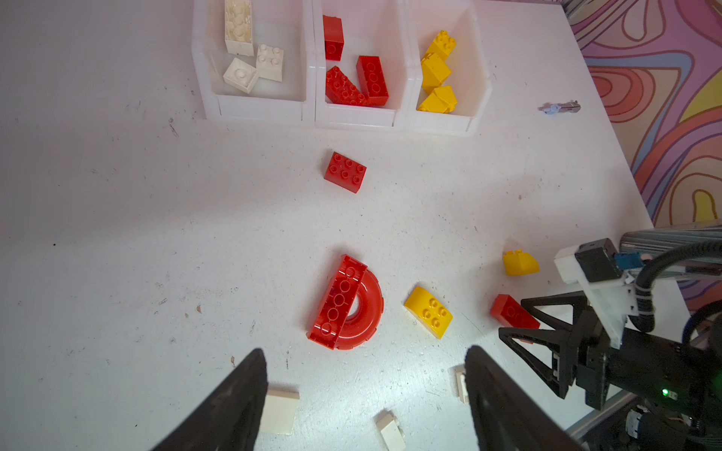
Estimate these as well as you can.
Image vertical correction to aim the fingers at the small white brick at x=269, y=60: up
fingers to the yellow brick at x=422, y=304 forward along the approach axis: 7.1 inches
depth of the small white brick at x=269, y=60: 13.0 inches
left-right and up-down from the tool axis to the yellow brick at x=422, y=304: right: 3.0 inches, then down: 5.8 inches
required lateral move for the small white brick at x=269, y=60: left
